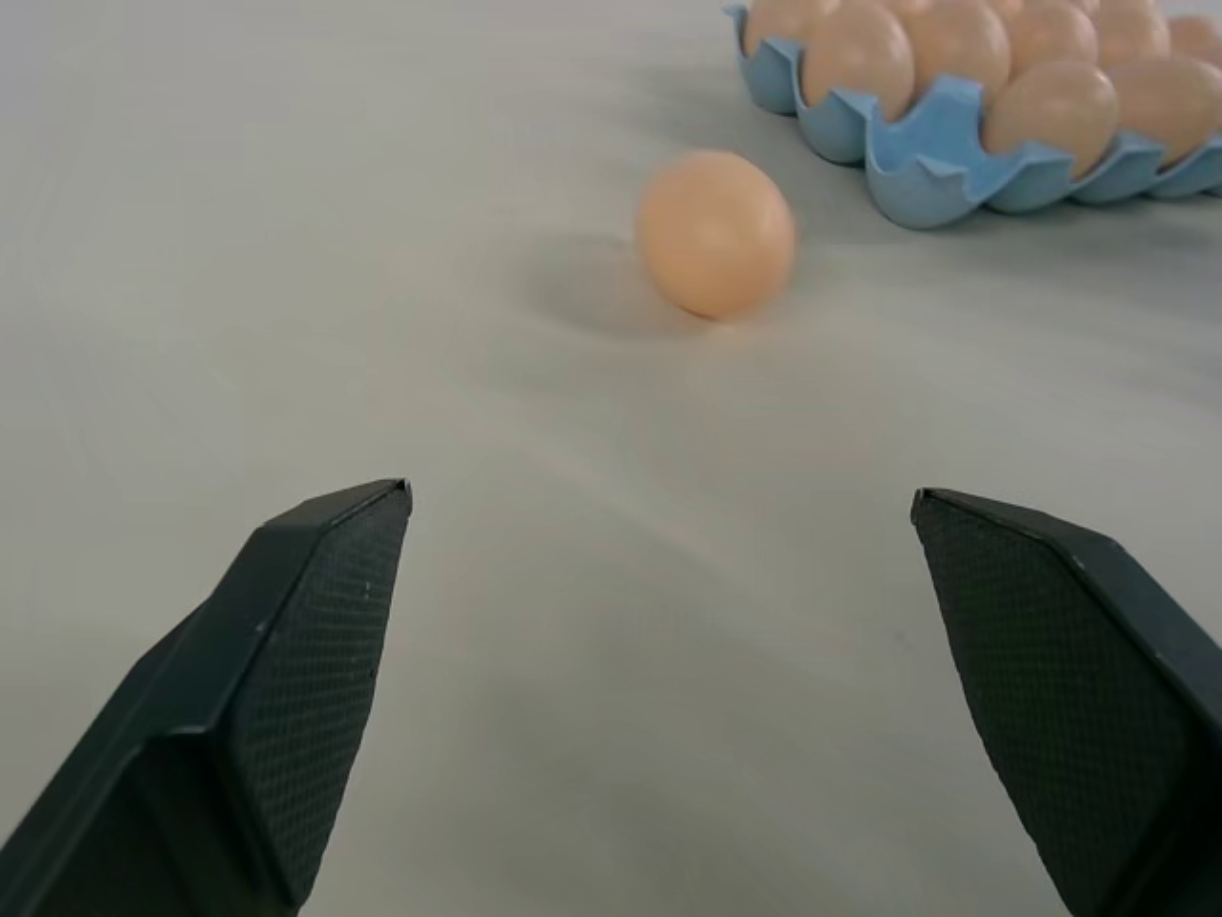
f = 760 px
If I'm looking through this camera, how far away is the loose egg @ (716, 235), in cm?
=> I'd estimate 19 cm.
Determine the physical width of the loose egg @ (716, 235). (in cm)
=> Maybe 4 cm.
